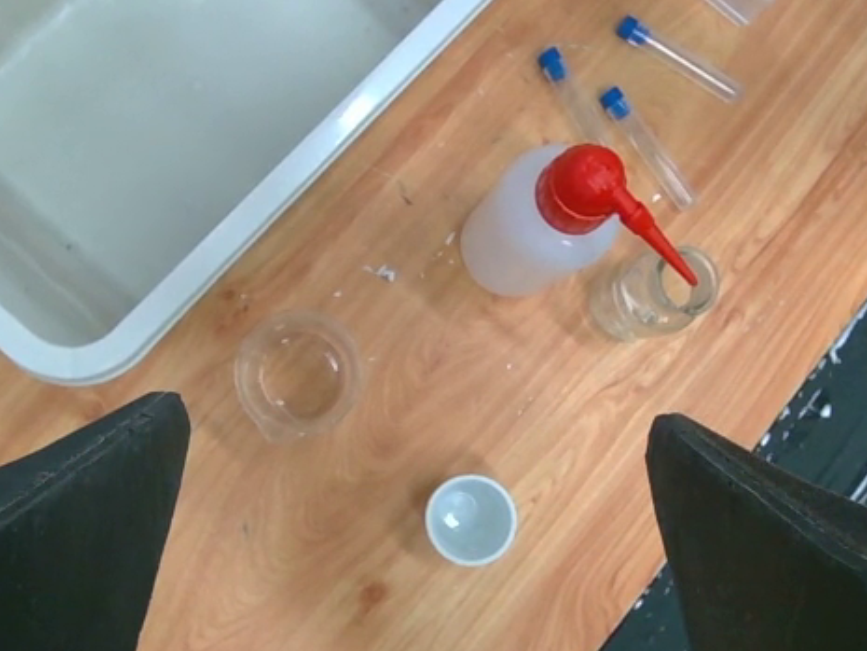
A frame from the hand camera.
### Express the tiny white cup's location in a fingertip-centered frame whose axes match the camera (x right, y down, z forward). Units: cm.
(2.8, 8.4, 26.3)

